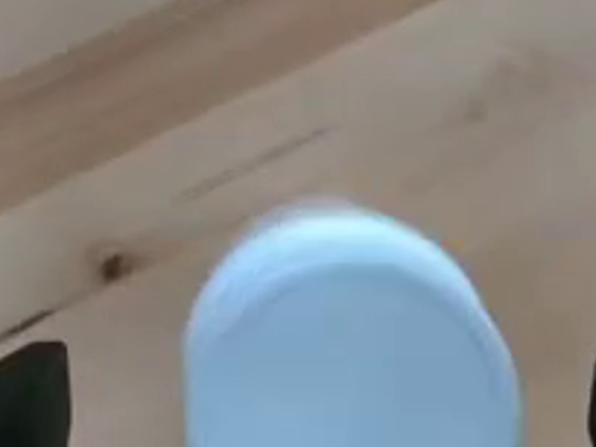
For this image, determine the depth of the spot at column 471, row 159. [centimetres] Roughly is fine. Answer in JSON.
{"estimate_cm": 17}

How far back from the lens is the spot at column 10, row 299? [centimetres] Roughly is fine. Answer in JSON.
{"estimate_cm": 17}

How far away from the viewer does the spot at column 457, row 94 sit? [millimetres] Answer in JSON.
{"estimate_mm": 172}

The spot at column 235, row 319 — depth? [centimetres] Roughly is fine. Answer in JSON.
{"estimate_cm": 11}

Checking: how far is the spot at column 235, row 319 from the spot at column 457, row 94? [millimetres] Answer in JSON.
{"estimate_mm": 80}

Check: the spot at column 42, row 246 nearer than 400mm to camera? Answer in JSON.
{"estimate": true}

